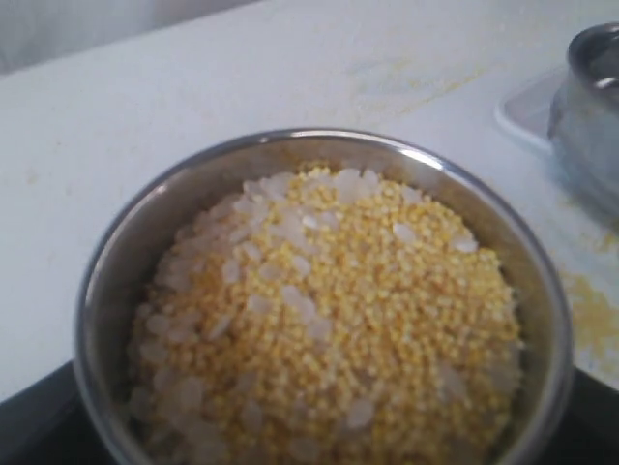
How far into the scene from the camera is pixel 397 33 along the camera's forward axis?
45.0cm

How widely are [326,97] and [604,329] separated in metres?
0.234

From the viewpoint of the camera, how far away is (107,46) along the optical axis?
1.388ft

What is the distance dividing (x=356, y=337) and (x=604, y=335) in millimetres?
183

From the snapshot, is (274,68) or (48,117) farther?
(274,68)

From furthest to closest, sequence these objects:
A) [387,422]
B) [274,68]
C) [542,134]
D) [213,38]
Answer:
[213,38]
[274,68]
[542,134]
[387,422]

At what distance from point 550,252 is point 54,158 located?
294 millimetres

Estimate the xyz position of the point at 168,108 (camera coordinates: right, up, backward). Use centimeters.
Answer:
(-10.1, 7.4, -34.7)

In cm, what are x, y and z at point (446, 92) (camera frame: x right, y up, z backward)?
(10.6, 9.1, -36.8)

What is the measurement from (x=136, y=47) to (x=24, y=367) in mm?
308

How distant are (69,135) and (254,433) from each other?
0.308 meters

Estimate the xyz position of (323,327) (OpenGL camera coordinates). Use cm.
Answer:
(0.3, -2.0, -8.0)

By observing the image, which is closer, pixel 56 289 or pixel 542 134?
pixel 56 289

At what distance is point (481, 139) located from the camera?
0.320 m

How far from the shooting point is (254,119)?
336 mm

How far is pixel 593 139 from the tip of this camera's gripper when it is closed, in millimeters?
191

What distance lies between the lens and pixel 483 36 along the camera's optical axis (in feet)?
1.454

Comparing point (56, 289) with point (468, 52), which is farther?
point (468, 52)

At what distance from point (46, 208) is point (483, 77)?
0.328 meters

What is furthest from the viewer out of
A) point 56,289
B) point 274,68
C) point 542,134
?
point 274,68

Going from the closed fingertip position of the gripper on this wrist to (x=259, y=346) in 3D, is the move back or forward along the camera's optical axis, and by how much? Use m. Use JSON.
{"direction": "back", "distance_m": 0.042}

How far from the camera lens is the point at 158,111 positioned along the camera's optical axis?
0.343 metres

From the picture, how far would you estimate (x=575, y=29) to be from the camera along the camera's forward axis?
45.3 cm

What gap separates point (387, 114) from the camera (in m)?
0.342

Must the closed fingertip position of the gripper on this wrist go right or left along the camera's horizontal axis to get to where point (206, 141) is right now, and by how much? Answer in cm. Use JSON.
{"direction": "left", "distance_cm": 6.9}

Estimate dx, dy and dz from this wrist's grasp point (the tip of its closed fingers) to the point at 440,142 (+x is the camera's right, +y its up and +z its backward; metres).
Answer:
(0.086, 0.077, -0.196)

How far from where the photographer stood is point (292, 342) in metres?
0.078
